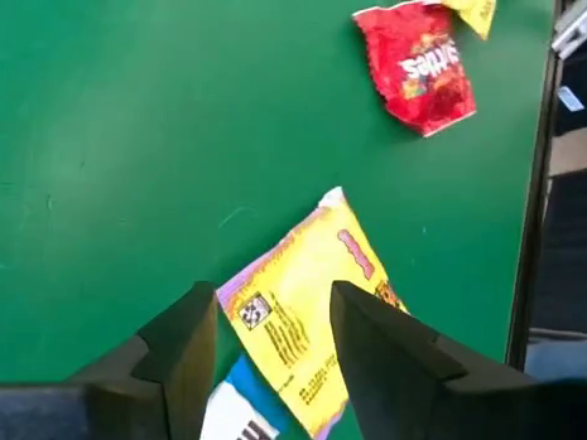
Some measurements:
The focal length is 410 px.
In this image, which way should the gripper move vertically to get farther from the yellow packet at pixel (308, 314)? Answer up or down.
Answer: up
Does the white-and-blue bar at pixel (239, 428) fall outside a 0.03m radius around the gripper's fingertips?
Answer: yes
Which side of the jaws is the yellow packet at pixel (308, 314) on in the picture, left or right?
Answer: right
